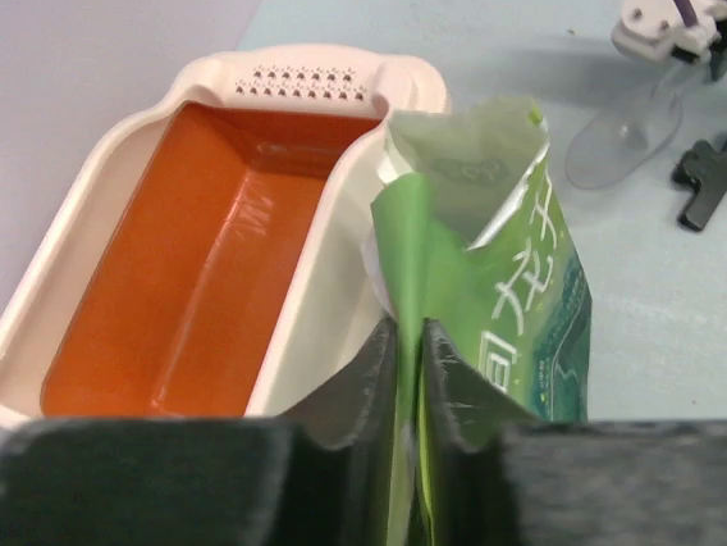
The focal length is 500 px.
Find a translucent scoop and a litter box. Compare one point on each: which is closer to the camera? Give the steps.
Translucent scoop: pixel (638, 126), depth: about 45.7 cm
Litter box: pixel (195, 286), depth: about 52.1 cm
Compare the depths: 45.7 < 52.1
Closer to the camera: translucent scoop
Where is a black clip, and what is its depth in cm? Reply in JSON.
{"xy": [707, 171], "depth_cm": 41.1}
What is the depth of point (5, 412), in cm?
33.3
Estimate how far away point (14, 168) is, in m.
0.46
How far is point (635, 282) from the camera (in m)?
0.41
